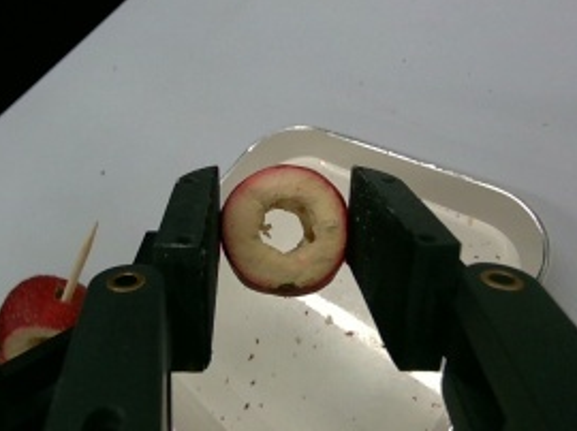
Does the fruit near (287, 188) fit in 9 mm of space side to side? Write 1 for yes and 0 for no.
0
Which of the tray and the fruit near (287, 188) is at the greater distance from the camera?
tray
